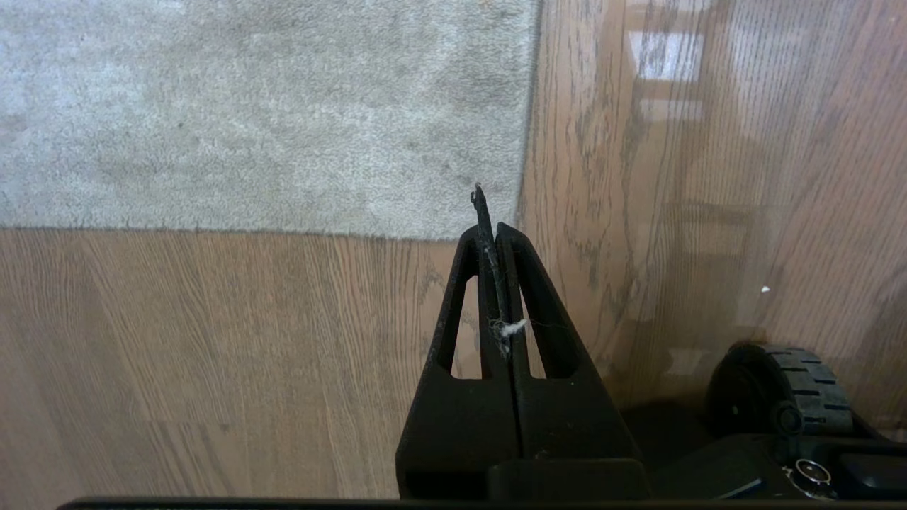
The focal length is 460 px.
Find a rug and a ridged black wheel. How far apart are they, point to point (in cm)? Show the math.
Rug: pixel (206, 114), depth ≈ 44.4 cm
Ridged black wheel: pixel (769, 377), depth ≈ 45.8 cm
Offset in the image plane ≈ 61.8 cm
Depth offset = 45.8 - 44.4 = 1.4 cm
Straight-line distance = √(offset in the image plane² + depth offset²) = √(61.8² + 1.4²) = 61.8 cm
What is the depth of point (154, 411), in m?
0.631
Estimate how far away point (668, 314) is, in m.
0.528
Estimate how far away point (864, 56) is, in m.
0.408
